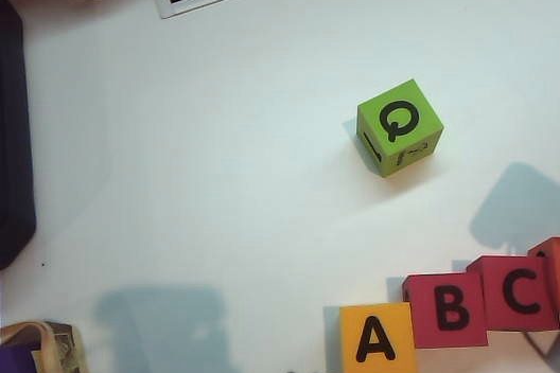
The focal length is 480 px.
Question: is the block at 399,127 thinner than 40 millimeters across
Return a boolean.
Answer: false

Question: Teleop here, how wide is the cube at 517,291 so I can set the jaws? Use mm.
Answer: I'd estimate 46 millimeters.

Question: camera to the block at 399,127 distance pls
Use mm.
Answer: About 379 millimeters from the camera.

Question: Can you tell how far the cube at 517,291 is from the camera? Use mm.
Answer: The camera is 341 millimeters from the cube at 517,291.

